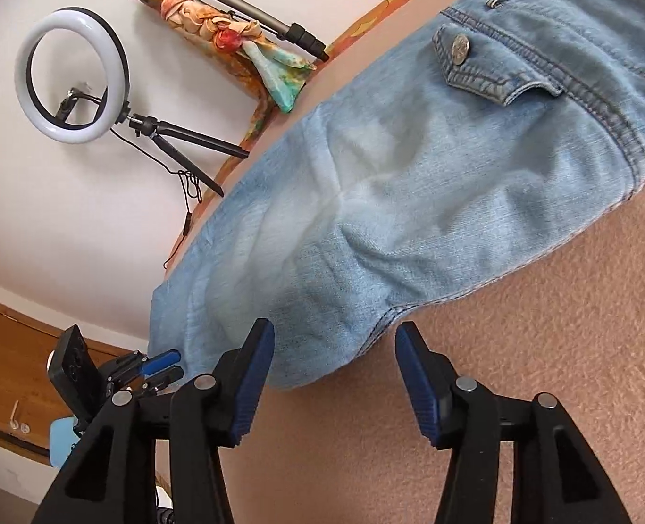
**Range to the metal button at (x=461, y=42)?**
4.2 inches

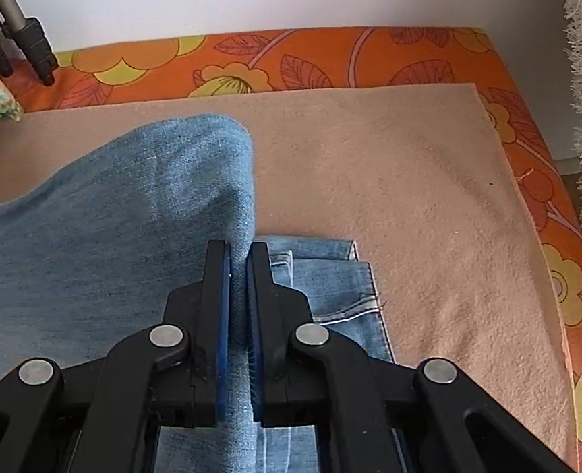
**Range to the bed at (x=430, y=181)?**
11.6 inches

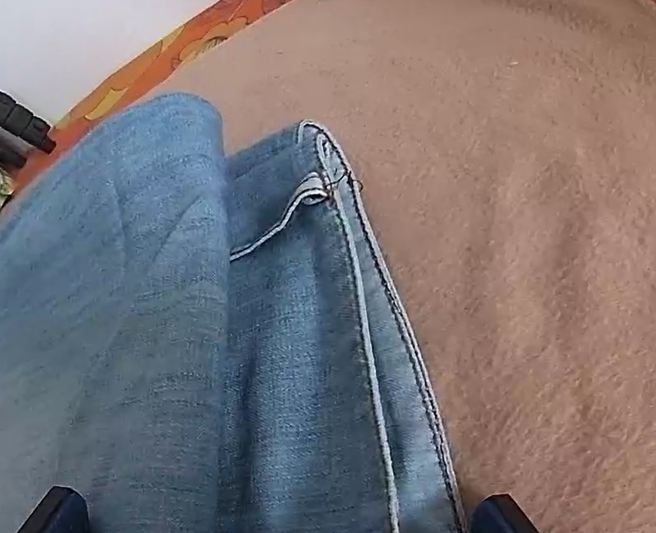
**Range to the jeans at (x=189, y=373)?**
4.5 inches

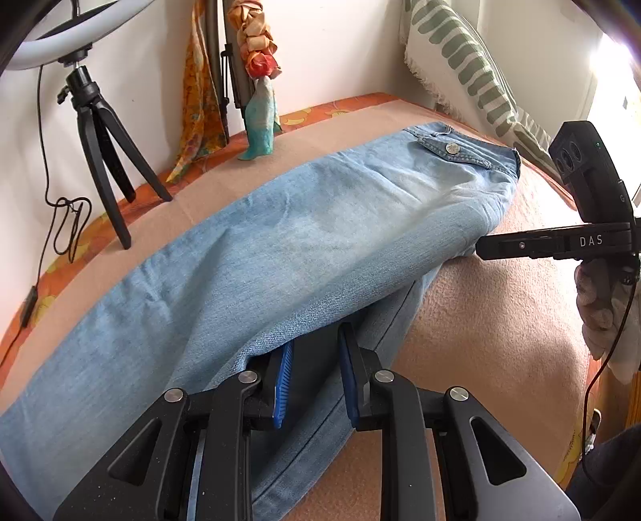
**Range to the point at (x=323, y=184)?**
9.7 inches

